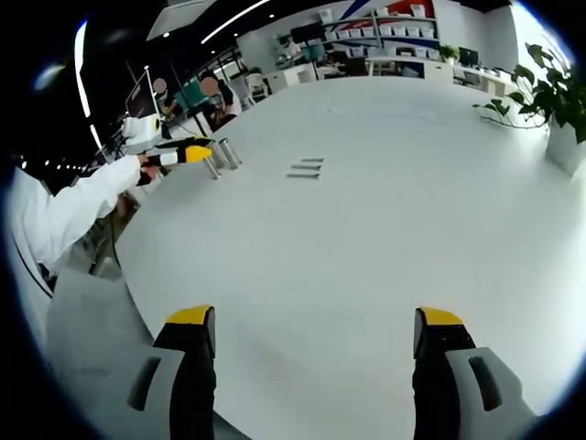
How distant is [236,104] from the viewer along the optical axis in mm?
1975

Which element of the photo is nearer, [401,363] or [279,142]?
[401,363]

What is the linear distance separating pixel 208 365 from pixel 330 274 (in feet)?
0.41

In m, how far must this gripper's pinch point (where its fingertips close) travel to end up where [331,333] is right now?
0.03

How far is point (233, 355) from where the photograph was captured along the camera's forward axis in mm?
137

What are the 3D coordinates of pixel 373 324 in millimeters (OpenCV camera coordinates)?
(52, 76, 129)

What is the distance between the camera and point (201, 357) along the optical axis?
6.3 cm

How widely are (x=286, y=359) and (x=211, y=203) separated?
0.27 m

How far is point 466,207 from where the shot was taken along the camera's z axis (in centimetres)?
16.3

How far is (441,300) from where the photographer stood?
12.1 cm

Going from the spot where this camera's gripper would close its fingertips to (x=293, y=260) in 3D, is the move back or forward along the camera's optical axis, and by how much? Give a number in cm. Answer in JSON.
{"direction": "forward", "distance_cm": 6.2}

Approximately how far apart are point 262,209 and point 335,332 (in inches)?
6.91

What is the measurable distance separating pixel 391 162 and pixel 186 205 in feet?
1.20

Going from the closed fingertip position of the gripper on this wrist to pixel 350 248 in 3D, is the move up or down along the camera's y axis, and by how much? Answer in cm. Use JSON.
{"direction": "up", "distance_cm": 3.9}

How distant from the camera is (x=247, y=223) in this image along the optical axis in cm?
24.2

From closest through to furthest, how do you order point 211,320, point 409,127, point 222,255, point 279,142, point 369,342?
point 211,320, point 369,342, point 222,255, point 409,127, point 279,142

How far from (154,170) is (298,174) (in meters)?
0.29

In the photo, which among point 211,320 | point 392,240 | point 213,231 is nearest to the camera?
point 211,320

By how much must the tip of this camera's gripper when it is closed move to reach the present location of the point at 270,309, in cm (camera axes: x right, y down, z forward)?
(-3.5, 1.4, 3.4)

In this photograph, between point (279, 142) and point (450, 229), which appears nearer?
point (450, 229)

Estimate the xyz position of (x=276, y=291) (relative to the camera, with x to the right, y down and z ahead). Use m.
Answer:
(-0.027, 0.061, 0.171)

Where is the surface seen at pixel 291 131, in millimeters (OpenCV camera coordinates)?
(-31, -208, 403)

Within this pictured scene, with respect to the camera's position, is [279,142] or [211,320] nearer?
[211,320]

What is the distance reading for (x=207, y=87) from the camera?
1381mm

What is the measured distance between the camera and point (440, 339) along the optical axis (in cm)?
6.2

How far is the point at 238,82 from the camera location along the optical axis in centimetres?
218.8

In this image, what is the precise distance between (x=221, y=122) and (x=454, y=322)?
247.9 centimetres
